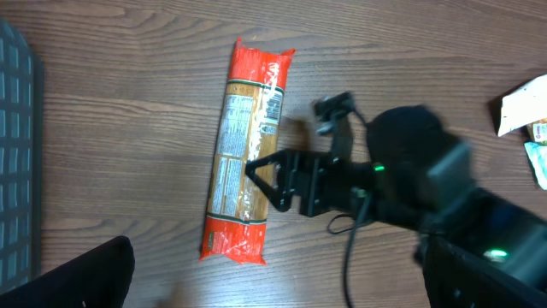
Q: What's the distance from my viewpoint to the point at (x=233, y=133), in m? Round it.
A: 0.36 metres
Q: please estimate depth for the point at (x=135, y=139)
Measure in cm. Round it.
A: 37 centimetres
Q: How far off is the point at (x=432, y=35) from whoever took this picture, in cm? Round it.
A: 45 centimetres
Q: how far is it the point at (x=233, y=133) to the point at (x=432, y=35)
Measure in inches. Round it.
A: 14 inches
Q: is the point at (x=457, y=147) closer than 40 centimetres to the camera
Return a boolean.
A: true
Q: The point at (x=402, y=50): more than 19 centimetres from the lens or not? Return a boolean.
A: true
